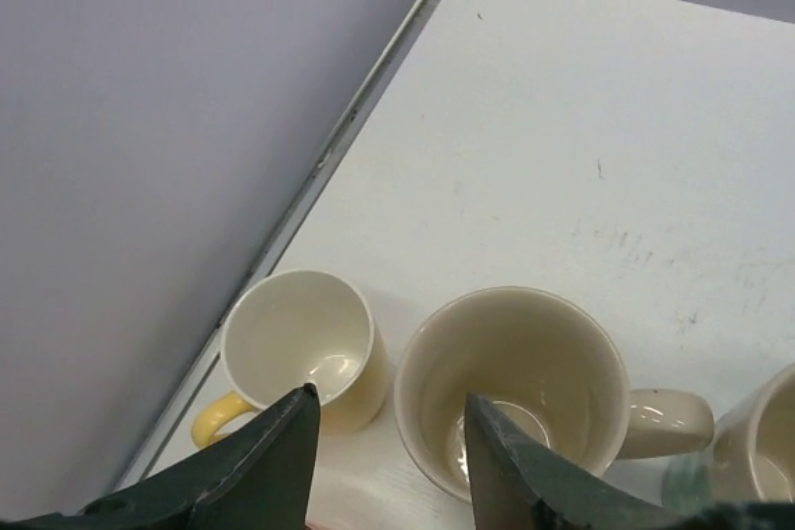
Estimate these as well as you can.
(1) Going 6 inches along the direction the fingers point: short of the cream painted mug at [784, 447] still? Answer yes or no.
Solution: No.
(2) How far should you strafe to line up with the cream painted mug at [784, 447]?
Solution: Right 207 millimetres.
